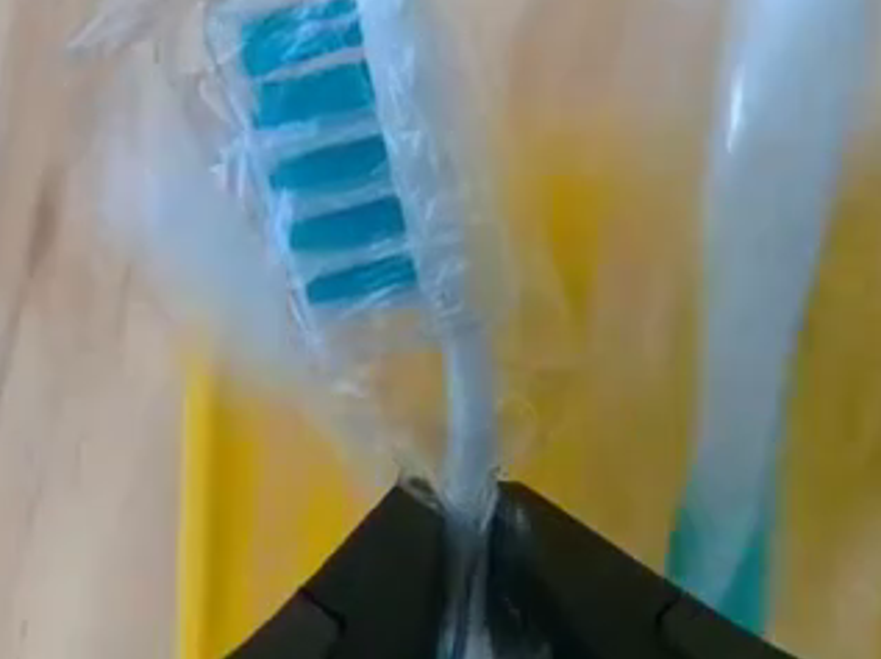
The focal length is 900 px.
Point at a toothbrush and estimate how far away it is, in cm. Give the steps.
Location: (799, 62)
Edges: (703, 227), (818, 248)
Apparent size = √((818 - 703)² + (248 - 227)²) = 117 px
Actual size ≈ 1.7 cm
Depth = focal length × actual size / apparent size = 900 × 1.7 / 117 = 13.1 cm
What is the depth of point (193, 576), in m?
0.20
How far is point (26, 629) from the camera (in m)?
0.23
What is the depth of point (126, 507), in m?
0.20
